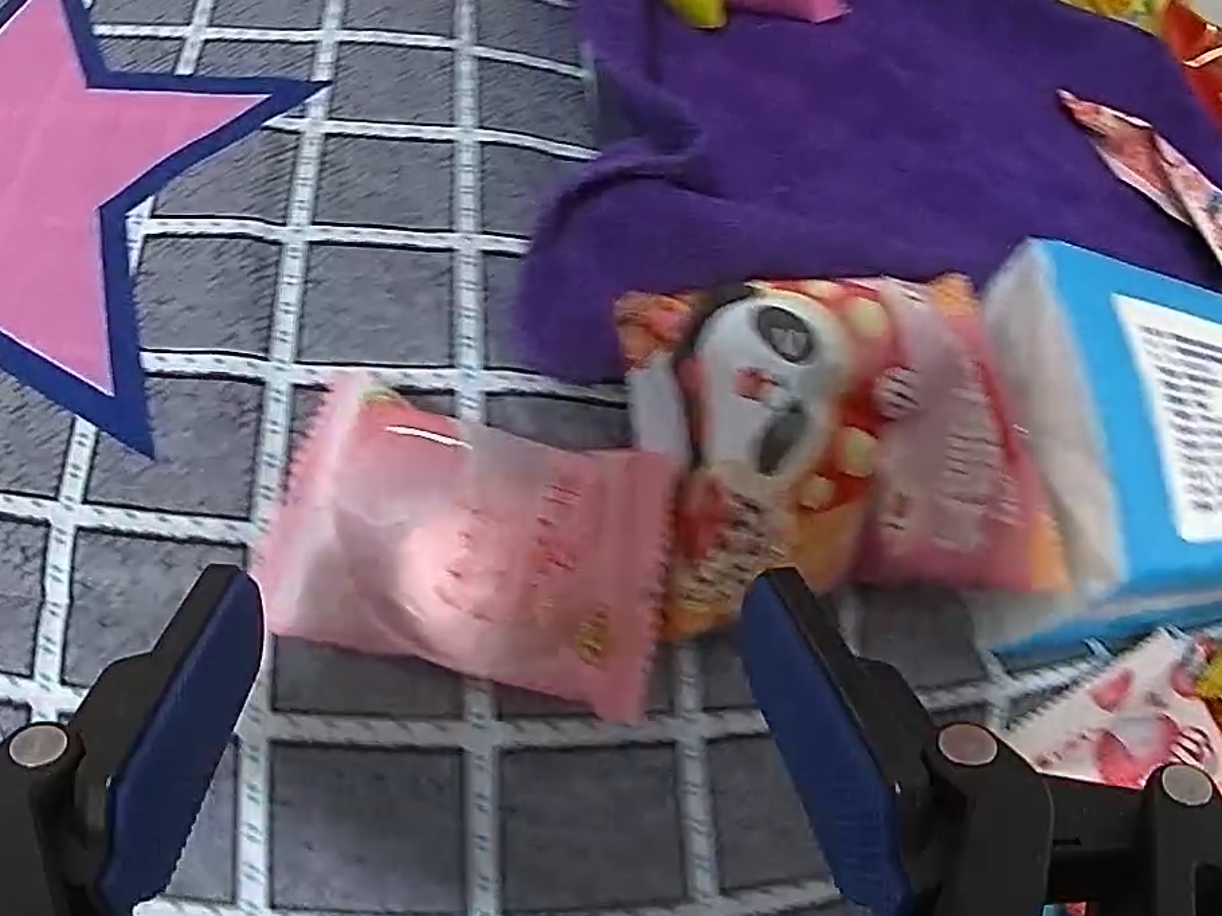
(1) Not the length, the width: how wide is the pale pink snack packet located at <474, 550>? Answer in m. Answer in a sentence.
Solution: Side to side, the width of the pale pink snack packet located at <474, 550> is about 0.045 meters.
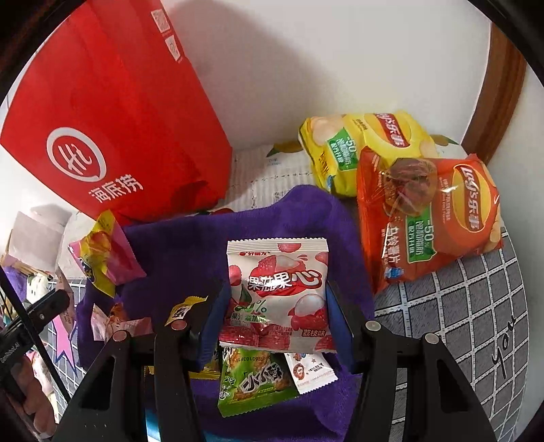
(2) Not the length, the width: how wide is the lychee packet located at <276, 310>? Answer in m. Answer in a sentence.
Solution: Side to side, the width of the lychee packet located at <276, 310> is about 0.051 meters.
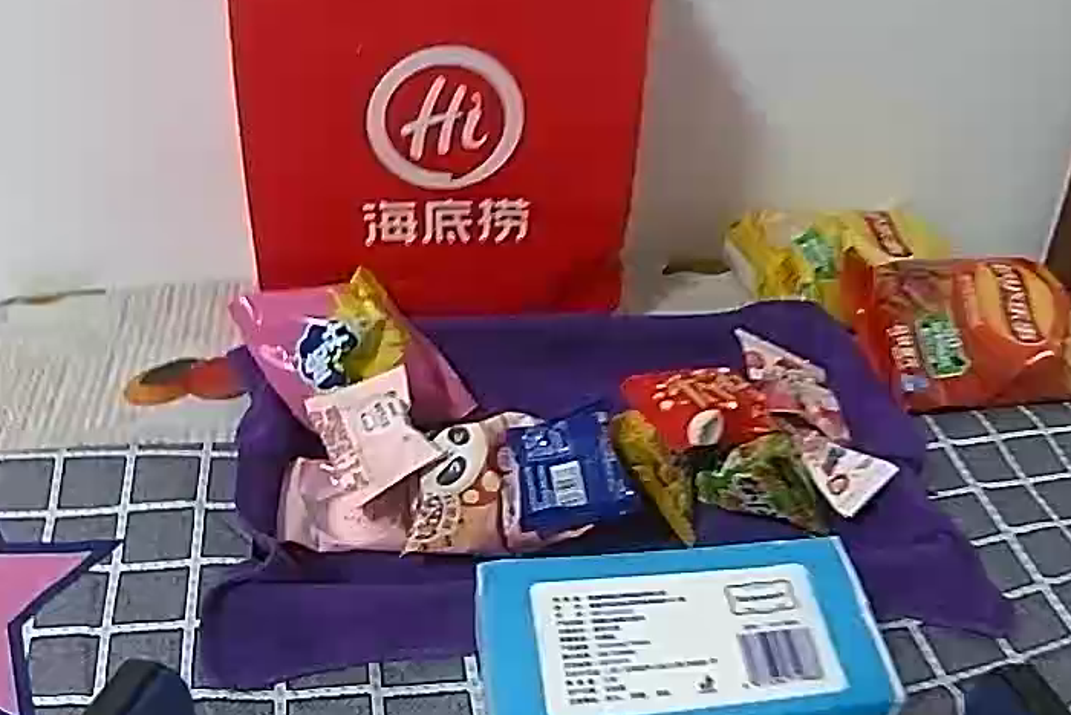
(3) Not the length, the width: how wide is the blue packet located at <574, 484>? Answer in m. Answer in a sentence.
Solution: Side to side, the width of the blue packet located at <574, 484> is about 0.046 meters.
